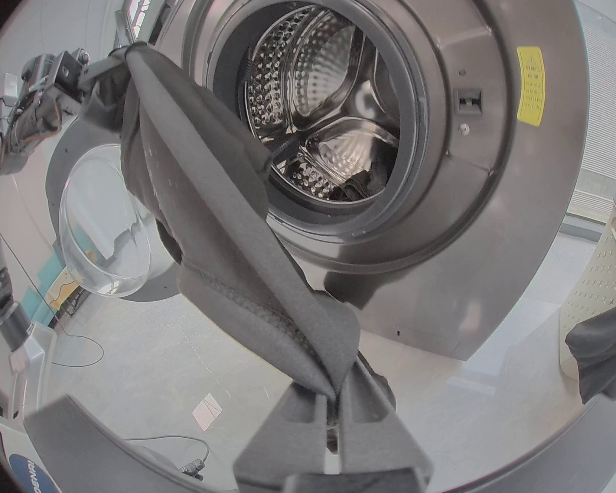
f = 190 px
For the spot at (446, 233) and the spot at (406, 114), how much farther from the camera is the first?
The spot at (446, 233) is farther by 0.049 m.

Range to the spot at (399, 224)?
Maybe 0.204 m.

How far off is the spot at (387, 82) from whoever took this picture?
Approximately 0.302 m.

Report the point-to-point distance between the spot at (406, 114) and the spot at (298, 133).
Roughly 0.472 m.

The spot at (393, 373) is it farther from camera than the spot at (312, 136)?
No.

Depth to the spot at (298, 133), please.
The camera is 0.521 m from the spot at (298, 133).

